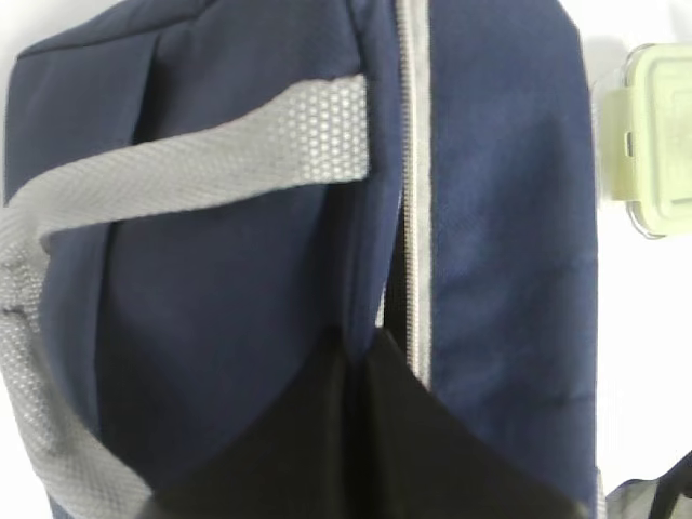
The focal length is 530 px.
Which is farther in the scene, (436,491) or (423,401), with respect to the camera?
(423,401)

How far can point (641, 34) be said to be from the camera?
499mm

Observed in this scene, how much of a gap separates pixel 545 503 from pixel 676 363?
56.7 centimetres

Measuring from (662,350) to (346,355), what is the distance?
0.519m

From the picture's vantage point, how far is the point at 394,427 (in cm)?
7.7

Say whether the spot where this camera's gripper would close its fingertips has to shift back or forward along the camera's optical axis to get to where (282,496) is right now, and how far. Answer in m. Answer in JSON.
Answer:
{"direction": "back", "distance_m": 0.064}

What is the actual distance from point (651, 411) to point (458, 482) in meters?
0.542

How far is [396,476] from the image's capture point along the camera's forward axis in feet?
0.208

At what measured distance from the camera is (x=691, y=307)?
53.7 centimetres

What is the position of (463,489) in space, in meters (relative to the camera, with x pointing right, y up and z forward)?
(0.013, -0.028, 0.060)

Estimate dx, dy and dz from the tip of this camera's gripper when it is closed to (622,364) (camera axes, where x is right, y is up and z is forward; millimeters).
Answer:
(248, -81, 367)

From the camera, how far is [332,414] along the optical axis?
81 millimetres

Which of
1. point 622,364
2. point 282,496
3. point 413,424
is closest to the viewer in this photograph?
point 282,496

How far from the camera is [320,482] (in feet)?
0.199

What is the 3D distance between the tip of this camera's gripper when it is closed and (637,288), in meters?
0.461

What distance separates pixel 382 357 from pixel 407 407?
1.8 cm

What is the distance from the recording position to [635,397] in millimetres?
497

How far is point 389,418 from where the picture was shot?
8.0 centimetres

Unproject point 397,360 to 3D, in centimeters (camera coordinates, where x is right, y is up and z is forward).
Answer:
(1.0, -2.3, 10.0)

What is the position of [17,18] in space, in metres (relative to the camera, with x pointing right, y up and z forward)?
(-0.163, 0.111, 0.266)

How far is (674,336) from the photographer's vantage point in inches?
20.65

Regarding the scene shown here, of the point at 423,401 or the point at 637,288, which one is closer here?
the point at 423,401

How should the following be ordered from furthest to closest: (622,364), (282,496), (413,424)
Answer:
(622,364) > (413,424) > (282,496)

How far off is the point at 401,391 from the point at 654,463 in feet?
1.786
